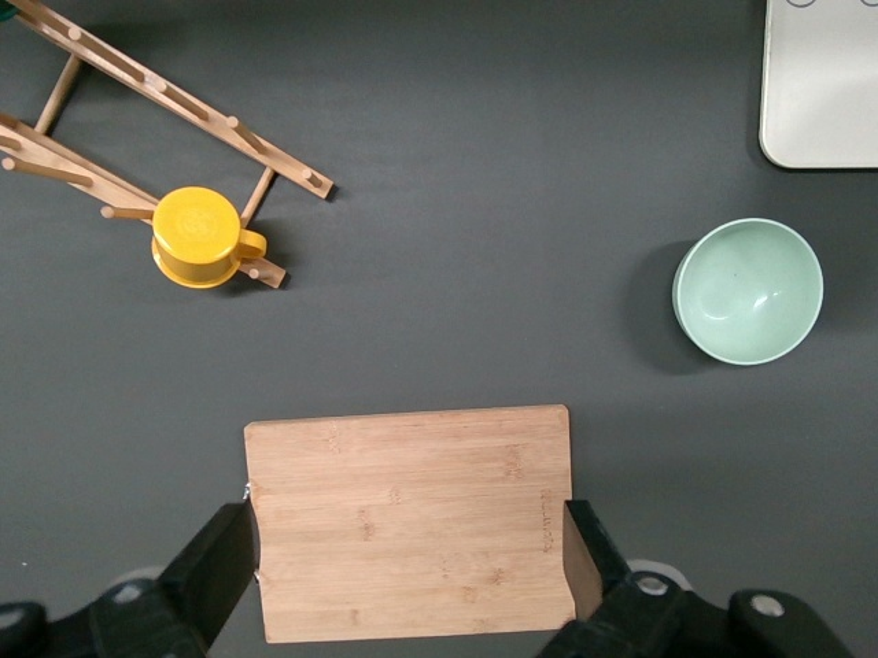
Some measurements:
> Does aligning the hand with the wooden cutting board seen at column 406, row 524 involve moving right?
nope
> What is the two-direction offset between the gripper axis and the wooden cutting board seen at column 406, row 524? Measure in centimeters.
left by 2.8 centimeters, then down by 16.6 centimeters
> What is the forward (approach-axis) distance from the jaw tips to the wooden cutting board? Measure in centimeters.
36.9 centimeters
